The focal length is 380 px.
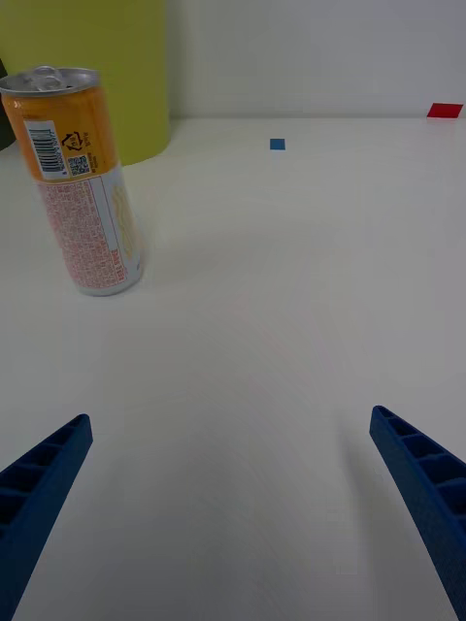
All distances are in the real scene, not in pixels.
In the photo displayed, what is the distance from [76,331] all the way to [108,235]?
0.067m

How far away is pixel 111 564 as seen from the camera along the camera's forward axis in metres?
0.154

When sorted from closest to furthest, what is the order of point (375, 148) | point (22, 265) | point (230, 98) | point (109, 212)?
point (109, 212) < point (22, 265) < point (375, 148) < point (230, 98)

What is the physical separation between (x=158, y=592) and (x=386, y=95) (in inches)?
24.71

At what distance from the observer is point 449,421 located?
0.651 feet

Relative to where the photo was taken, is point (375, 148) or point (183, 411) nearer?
point (183, 411)

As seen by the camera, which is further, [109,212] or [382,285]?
[382,285]

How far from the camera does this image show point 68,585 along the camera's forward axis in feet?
0.491

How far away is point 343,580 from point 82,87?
24.9cm

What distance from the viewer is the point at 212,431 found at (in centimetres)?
19.7

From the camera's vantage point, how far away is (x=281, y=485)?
0.177 m

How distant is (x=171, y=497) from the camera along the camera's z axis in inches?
6.83

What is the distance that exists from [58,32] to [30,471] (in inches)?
15.16

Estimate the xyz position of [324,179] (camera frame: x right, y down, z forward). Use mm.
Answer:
(103, -144, 410)

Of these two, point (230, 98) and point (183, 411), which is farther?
point (230, 98)

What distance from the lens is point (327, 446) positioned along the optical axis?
0.190m

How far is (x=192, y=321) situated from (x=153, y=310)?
3.0 cm

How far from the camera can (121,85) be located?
0.384 m

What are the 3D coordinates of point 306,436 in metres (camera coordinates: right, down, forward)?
(0.039, 0.063, 0.194)

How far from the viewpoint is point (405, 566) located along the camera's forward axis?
0.152 m

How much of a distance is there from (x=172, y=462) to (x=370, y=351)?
0.438 ft

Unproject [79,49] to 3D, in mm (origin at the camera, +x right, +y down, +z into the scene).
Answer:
(-138, -243, 348)

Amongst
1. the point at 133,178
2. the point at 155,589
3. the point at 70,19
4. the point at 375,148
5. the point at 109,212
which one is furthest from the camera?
the point at 375,148
